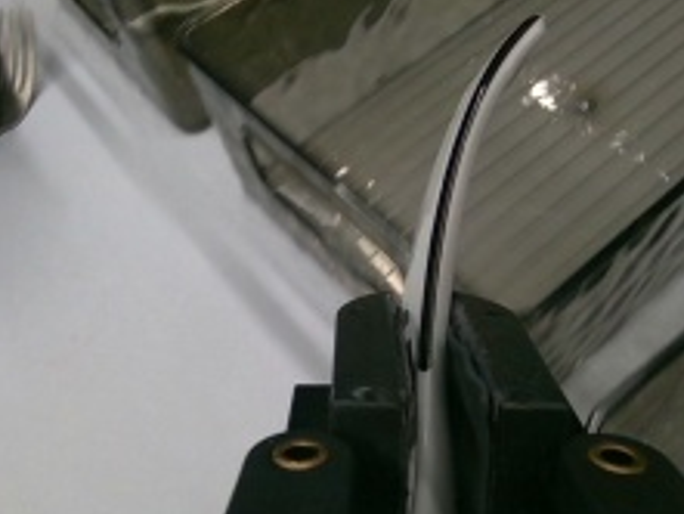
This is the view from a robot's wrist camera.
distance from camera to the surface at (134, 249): 0.278 m.
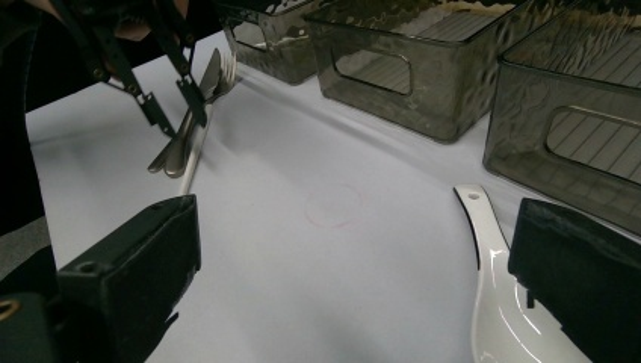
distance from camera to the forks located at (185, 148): 0.309 m.
